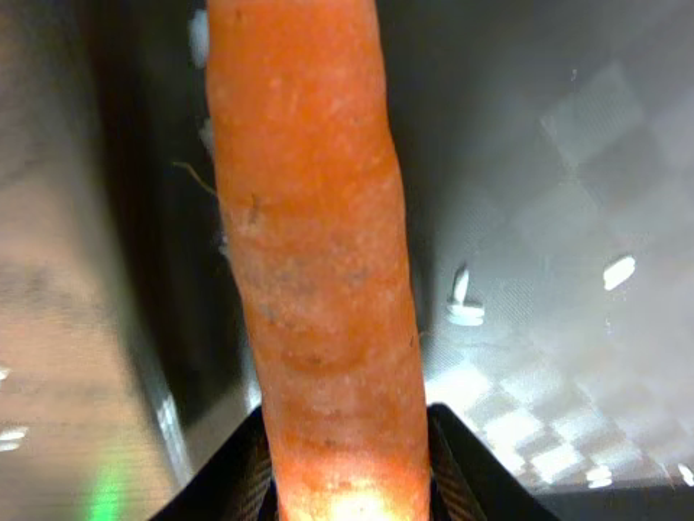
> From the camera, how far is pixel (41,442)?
10.8 cm
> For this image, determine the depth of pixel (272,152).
5.6 cm
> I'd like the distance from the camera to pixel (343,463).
7.1 cm
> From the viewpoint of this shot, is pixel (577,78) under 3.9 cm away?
nope
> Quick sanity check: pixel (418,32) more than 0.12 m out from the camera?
nope
